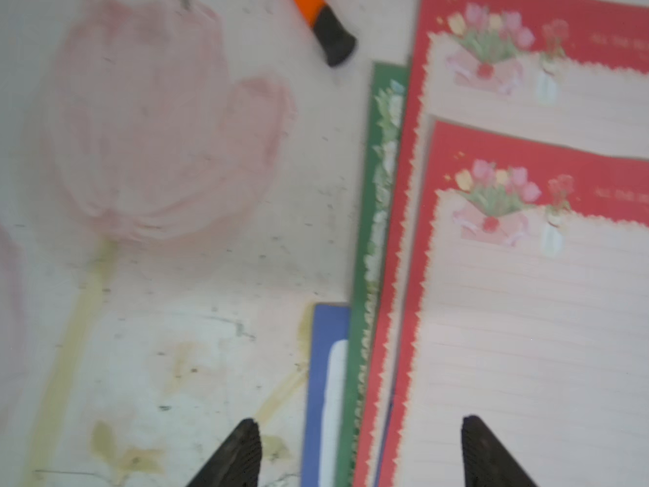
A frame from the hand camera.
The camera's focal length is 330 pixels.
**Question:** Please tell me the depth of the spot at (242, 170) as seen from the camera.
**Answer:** 0.160 meters.

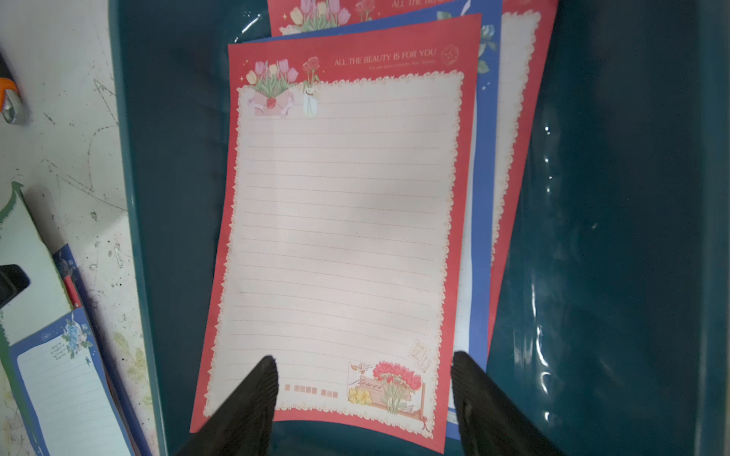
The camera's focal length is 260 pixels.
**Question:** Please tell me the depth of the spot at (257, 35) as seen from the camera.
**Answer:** 0.182 meters.

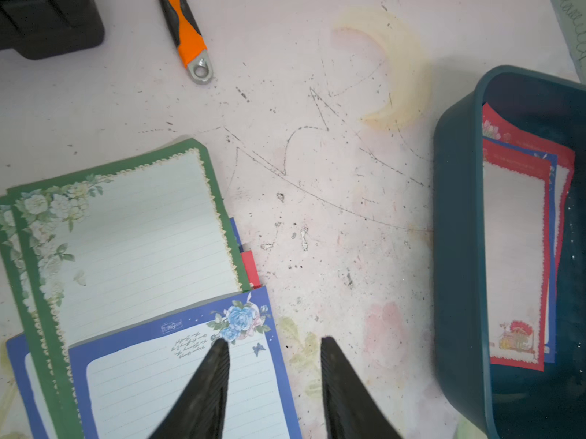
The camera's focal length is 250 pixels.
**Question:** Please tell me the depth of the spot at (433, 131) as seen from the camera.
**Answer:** 0.320 meters.

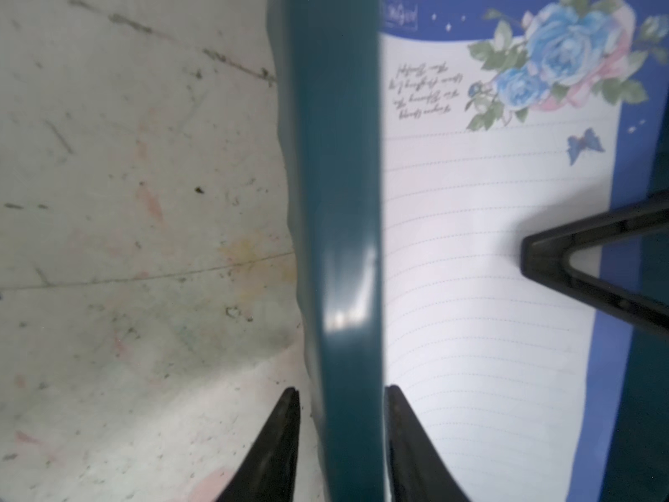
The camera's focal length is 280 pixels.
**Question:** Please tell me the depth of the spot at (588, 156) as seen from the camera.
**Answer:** 0.109 meters.

